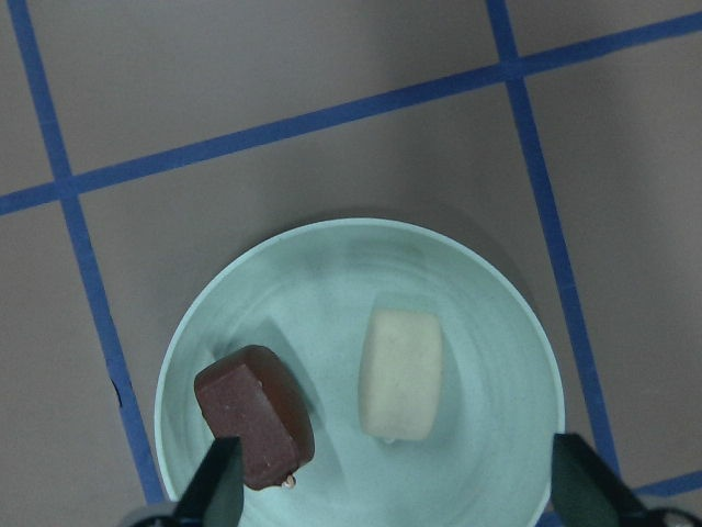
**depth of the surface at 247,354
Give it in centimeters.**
about 23.2cm

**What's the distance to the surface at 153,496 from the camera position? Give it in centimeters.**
about 27.3cm

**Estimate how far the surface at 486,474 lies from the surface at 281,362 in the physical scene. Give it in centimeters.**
about 12.3cm

